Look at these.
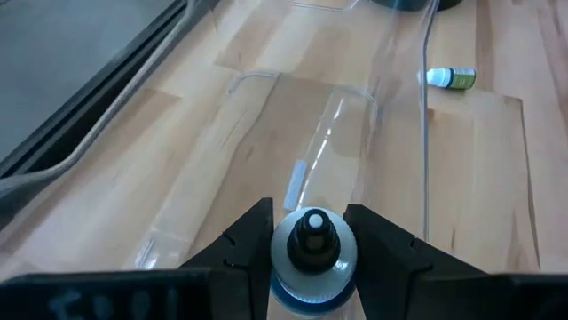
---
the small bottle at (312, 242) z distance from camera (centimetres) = 8
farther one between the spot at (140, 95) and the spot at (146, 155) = spot at (140, 95)
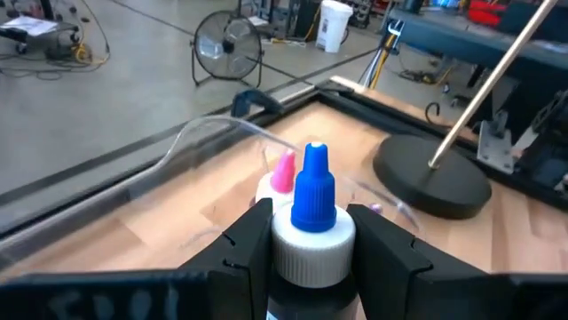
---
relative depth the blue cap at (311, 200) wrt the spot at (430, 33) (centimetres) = -62
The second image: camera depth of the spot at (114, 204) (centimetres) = 26
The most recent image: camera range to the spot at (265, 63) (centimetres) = 296
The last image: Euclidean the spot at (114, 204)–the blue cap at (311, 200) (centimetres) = 24
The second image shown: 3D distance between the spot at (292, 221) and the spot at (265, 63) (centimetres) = 307
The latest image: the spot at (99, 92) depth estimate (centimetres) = 205
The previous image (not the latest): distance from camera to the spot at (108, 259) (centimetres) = 19
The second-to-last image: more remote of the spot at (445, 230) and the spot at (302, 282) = spot at (445, 230)
